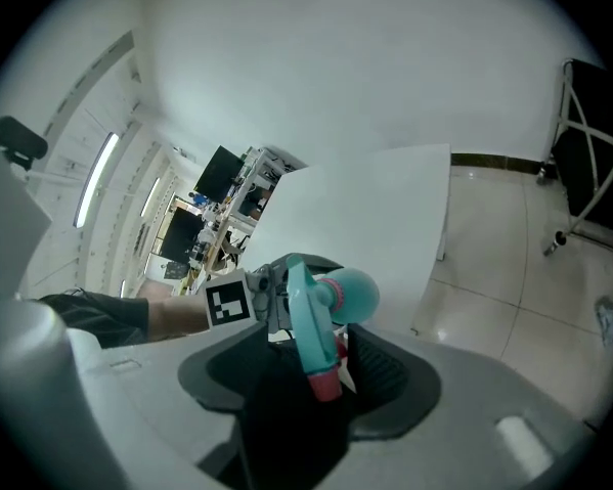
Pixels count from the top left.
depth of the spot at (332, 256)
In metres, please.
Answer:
0.397 metres.
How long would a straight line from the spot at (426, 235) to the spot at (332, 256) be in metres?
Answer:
0.222 metres.
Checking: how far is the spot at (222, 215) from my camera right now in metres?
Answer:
1.605 metres.
